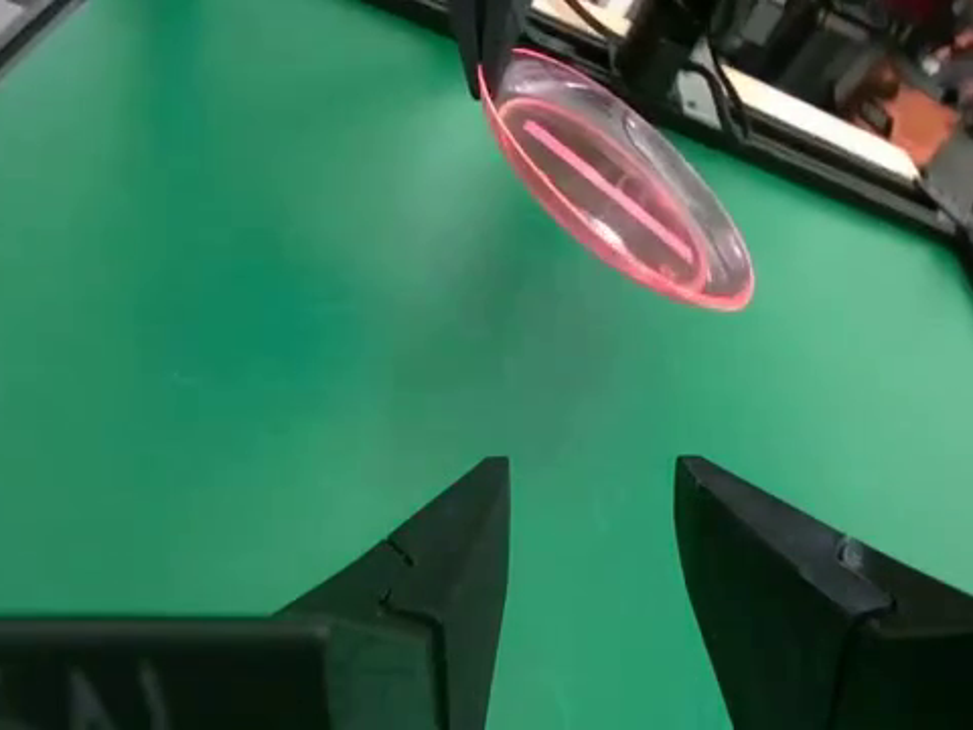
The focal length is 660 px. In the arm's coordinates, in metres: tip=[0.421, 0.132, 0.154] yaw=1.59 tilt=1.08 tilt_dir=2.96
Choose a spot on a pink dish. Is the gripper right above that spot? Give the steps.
Pink dish: pixel (623, 181)
Going straight down, the gripper lands at: (405, 692)
Error right in the picture ≈ 0.057 m
Error up in the picture ≈ 0.196 m
Picture right, in the arm's axes = (cos(yaw), sin(yaw)) = (cos(1.59), sin(1.59)) = (-0.019, 1.000)
Picture up, in the arm's axes = (-sin(yaw), cos(yaw)) = (-1.000, -0.019)
Move = error right · picture right + error up · picture up = 0.057 · (-0.019, 1.000) + 0.196 · (-1.000, -0.019) = (-0.197, 0.053) m
Target = tip + move = (0.421, 0.132) + (-0.197, 0.053) = (0.224, 0.185) m
Length of the move = √((-0.197)² + 0.053²) = 0.204 m
Lined up (within 0.02 m)? 0.204 ≥ 0.02, so no
